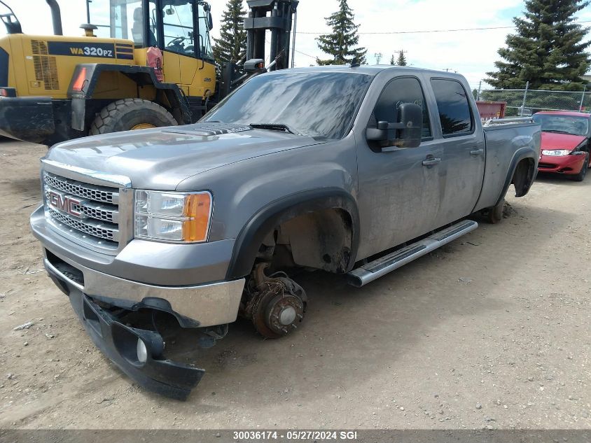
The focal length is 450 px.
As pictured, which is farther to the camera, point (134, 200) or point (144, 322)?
point (144, 322)

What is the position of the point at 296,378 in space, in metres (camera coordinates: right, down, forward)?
(0.01, 1.01, 2.90)

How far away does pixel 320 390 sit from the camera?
9.14 feet

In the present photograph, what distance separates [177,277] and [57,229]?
1215 millimetres

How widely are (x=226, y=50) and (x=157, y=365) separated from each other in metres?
40.9

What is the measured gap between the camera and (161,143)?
121 inches

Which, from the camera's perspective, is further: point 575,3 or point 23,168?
point 575,3

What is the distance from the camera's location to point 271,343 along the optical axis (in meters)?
3.27

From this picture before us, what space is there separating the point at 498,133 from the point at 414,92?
1919 millimetres

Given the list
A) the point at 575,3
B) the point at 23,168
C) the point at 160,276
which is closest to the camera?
the point at 160,276

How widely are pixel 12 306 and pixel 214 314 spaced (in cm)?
213

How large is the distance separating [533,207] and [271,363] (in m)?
6.44

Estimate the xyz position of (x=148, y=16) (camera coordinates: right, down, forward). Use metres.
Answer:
(-2.61, -3.66, 8.06)

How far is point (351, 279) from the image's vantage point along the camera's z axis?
12.0 ft

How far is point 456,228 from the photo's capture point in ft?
16.6

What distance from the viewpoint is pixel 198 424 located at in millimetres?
2481

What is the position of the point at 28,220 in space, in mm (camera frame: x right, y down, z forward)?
(-3487, -9, 5901)

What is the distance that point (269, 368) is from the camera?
2990mm

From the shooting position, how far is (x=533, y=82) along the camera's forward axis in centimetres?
3558

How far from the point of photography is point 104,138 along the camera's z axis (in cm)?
339

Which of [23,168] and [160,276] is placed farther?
[23,168]

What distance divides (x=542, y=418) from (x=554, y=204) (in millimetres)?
6490

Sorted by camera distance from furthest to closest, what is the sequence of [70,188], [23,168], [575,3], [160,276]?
[575,3], [23,168], [70,188], [160,276]
